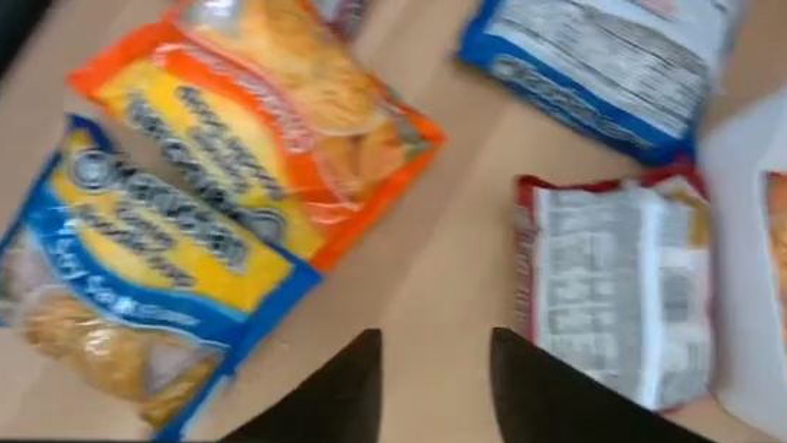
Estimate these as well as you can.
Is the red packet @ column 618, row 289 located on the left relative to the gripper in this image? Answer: No.
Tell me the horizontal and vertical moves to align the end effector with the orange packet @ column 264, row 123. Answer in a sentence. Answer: For the TCP to aim directly at the orange packet @ column 264, row 123, the required in-plane correction is 0.070 meters left and 0.043 meters up.
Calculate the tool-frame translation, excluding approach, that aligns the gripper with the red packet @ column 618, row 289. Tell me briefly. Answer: Go 0.106 meters right and 0.038 meters down.
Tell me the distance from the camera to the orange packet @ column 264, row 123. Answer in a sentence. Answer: The camera's distance to the orange packet @ column 264, row 123 comes out to 0.219 meters.
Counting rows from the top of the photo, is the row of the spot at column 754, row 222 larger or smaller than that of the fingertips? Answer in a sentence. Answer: The row number is smaller for the spot at column 754, row 222.
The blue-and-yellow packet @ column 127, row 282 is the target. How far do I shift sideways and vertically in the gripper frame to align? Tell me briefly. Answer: Move the gripper 0.132 meters left and 0.025 meters down.
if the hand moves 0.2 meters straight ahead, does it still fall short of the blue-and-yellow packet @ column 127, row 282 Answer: No.
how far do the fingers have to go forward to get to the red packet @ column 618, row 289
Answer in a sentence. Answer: Counting only the direction the gripper points, the red packet @ column 618, row 289 is ahead of the jaw tips by 0.124 meters.
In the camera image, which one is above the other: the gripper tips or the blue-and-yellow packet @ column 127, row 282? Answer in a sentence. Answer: The blue-and-yellow packet @ column 127, row 282 appears above the gripper tips in the camera image.
